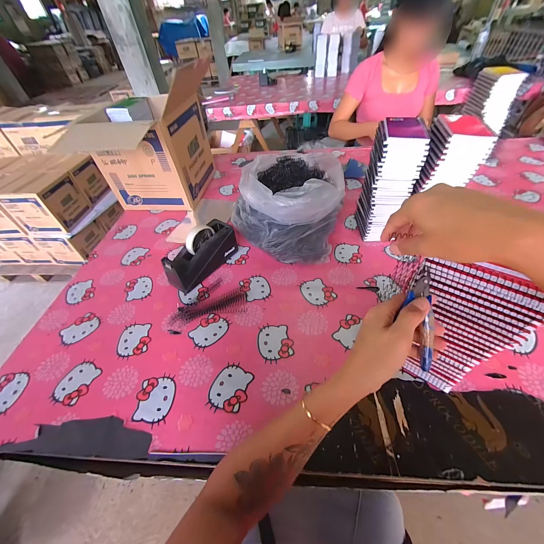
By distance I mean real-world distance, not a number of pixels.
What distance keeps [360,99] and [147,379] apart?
1423 mm

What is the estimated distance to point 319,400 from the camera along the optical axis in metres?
0.276

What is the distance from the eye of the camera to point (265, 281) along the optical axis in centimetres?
65.8

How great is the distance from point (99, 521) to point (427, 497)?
1.370 metres

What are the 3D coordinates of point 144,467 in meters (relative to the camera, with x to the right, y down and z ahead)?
(-0.216, 0.333, 0.417)

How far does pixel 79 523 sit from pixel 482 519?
64.91 inches

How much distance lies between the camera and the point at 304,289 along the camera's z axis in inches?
24.75

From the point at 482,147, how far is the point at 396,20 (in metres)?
0.923

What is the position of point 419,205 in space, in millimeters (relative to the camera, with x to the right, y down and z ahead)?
(144, -65, 239)

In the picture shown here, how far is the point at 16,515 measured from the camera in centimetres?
104.5

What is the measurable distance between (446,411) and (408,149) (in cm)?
51.7

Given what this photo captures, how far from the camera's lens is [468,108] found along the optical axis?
96.0 centimetres

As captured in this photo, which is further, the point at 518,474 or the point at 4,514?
the point at 4,514

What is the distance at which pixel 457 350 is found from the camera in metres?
0.370

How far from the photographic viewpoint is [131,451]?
420mm

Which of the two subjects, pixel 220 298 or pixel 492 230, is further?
pixel 220 298

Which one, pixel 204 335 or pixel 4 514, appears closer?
pixel 204 335

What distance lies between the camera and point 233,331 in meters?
0.564

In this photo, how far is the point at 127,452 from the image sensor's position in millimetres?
420

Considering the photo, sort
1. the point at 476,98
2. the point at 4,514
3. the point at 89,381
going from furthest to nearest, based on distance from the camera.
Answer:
the point at 4,514
the point at 476,98
the point at 89,381

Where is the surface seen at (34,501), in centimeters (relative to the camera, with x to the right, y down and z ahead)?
(-105.0, 101.4, 108.4)

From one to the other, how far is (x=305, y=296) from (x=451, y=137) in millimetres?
458

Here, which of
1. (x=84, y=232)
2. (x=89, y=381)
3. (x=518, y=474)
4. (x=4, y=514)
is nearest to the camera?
(x=518, y=474)
